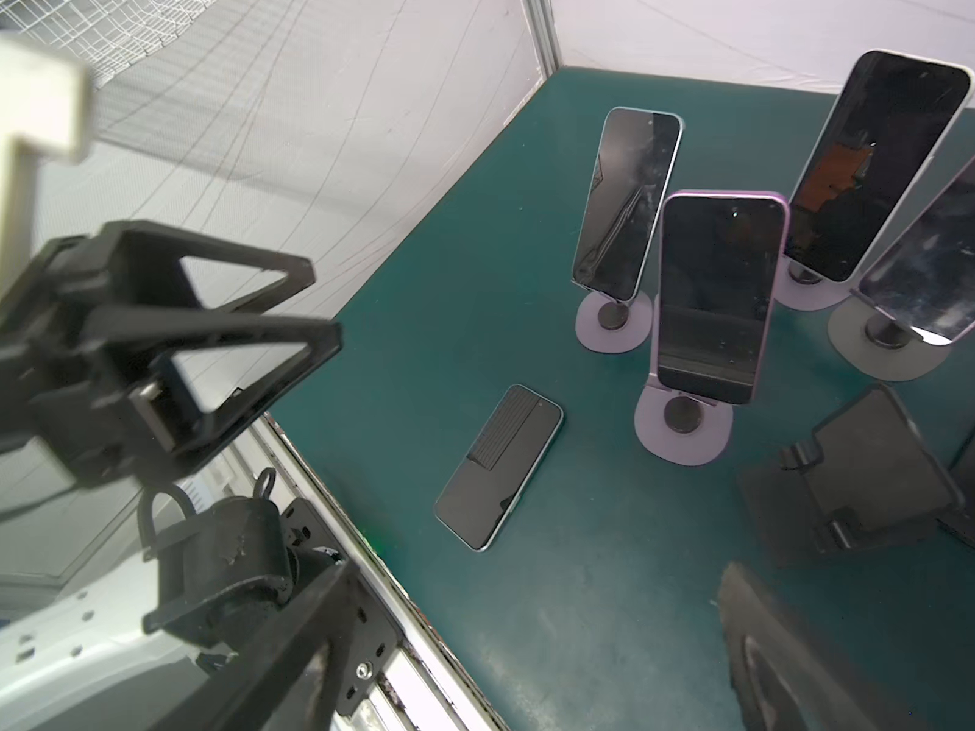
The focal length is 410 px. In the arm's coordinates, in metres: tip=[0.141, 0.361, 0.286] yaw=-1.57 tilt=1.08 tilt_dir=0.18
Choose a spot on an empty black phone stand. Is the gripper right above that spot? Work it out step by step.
Empty black phone stand: at (844, 481)
Where the gripper would land: (649, 625)
Gap right in the picture ~ 0.138 m
Gap up in the picture ~ 0.068 m
Picture right, in the arm's axes = (cos(yaw), sin(yaw)) = (cos(-1.57), sin(-1.57)) = (0.001, -1.000)
Picture up, in the arm's axes = (-sin(yaw), cos(yaw)) = (1.000, 0.001)
Move = gap right * picture right + gap up * picture up = 0.138 * (0.001, -1.000) + 0.068 * (1.000, 0.001) = (0.068, -0.138) m
Target = tip + move = (0.141, 0.361) + (0.068, -0.138) = (0.209, 0.223) m
Length of the move = sqrt(0.068**2 + (-0.138)**2) = 0.154 m
Lined up (within 0.02 m)? 0.154 >= 0.02, so no
